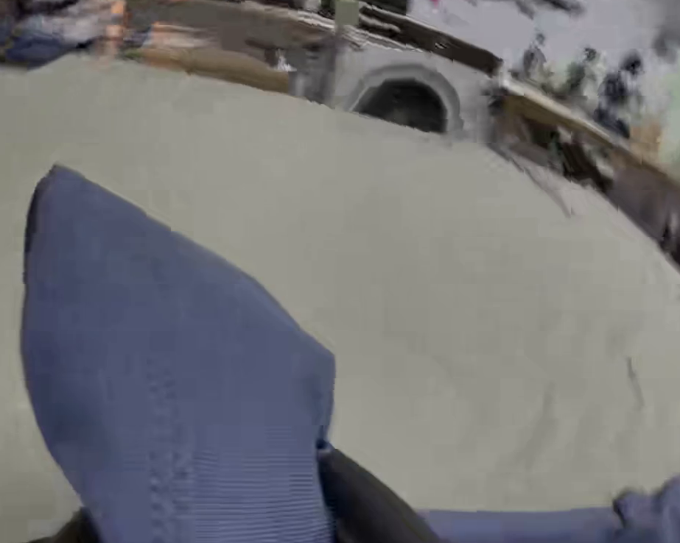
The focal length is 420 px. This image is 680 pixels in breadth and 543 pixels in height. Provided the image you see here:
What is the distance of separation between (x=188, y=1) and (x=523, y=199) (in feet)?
4.051

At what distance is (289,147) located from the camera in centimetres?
66.7

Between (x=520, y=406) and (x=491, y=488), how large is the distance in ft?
0.330

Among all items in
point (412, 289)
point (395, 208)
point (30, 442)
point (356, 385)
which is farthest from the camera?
point (395, 208)

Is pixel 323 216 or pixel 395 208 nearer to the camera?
pixel 323 216

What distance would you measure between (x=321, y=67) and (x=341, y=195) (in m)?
1.144

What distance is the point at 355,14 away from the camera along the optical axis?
1262 millimetres

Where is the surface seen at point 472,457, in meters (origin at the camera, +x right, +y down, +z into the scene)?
(0.105, 0.139, 0.295)

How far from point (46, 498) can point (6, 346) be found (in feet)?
0.380

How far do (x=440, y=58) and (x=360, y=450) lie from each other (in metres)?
1.429

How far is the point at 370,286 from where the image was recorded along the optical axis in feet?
1.397

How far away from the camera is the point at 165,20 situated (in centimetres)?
126.5

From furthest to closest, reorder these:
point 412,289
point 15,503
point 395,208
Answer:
point 395,208 > point 412,289 > point 15,503

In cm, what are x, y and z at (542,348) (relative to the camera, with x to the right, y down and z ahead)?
(22.9, 8.7, 44.0)

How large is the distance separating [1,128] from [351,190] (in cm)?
51.5

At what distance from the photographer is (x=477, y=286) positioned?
1.626ft

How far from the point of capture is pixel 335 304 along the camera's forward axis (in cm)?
38.3

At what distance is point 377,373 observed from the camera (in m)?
0.333

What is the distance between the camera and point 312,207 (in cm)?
51.9

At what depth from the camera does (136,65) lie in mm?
861

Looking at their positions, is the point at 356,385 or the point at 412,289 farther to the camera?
the point at 412,289

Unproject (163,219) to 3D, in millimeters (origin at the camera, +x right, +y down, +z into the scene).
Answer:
(-176, -52, 393)

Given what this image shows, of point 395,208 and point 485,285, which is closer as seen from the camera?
point 485,285
